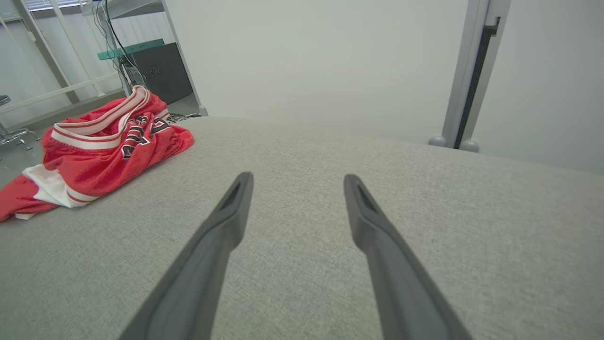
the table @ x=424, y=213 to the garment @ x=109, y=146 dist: 41.7 cm
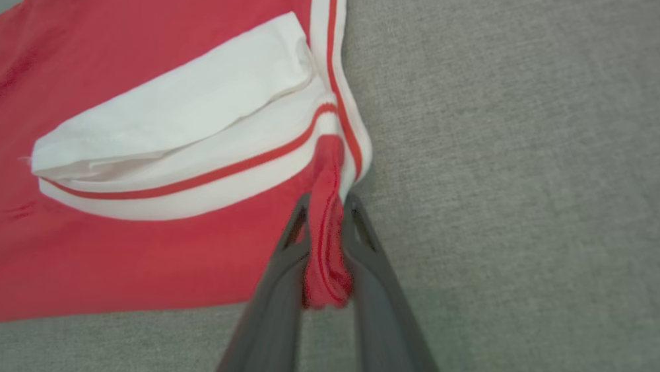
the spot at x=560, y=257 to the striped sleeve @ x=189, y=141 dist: 14.5 cm
